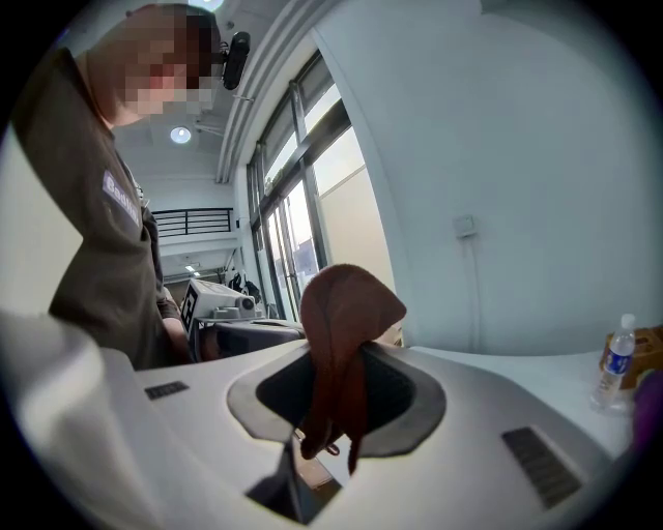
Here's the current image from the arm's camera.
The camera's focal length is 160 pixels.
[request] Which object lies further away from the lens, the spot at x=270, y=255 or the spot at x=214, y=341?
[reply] spot at x=270, y=255
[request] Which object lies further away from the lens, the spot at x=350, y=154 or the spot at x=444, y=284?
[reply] spot at x=350, y=154
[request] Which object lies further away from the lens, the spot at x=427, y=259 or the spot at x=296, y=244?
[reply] spot at x=296, y=244
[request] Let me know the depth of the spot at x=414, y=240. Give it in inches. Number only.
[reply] 26.4
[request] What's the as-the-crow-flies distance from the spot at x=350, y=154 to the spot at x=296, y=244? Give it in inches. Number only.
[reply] 49.8
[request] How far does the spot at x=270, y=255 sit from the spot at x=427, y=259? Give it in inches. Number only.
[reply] 102.6
